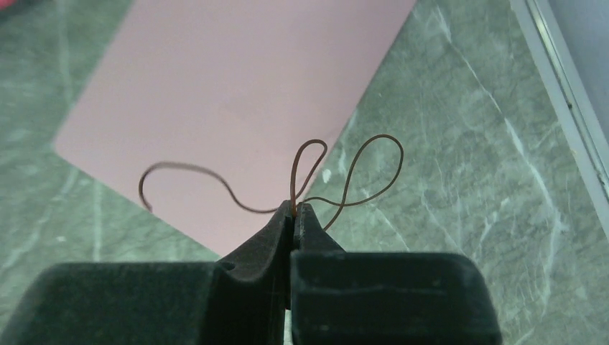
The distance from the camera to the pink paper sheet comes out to 26.7 cm.
